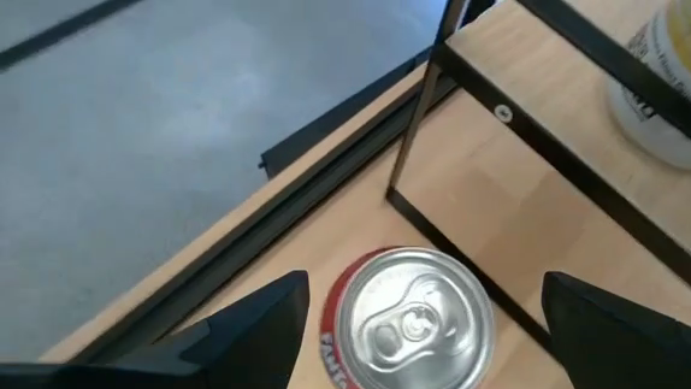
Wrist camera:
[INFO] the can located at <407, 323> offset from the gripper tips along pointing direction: 1.2 cm
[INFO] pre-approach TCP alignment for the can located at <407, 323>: 0.4 cm to the left; 2.1 cm down
